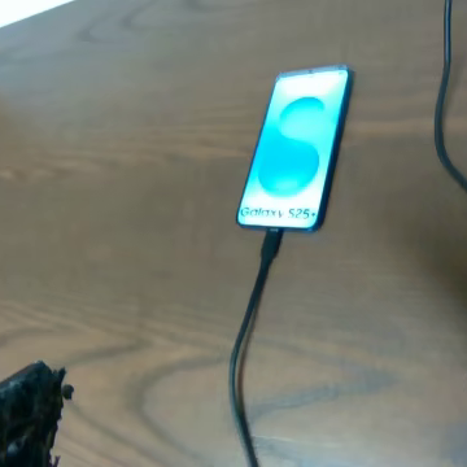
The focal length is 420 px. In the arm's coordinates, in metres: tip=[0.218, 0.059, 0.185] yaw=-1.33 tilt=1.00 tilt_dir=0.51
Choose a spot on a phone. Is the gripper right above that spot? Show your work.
Phone: at (295, 156)
Where the gripper would land: (380, 440)
Error right in the picture ≈ -0.037 m
Error up in the picture ≈ 0.212 m
Picture right, in the arm's axes = (cos(yaw), sin(yaw)) = (cos(-1.33), sin(-1.33)) = (0.238, -0.971)
Picture up, in the arm's axes = (-sin(yaw), cos(yaw)) = (0.971, 0.238)
Move = error right × picture right + error up × picture up = -0.037 × (0.238, -0.971) + 0.212 × (0.971, 0.238) = (0.197, 0.086) m
New position = tip + move = (0.218, 0.059) + (0.197, 0.086) = (0.415, 0.145) m
Distance to move = √(0.197² + 0.086²) = 0.215 m
Lined up (within 0.02 m)? 0.215 ≥ 0.02, so no
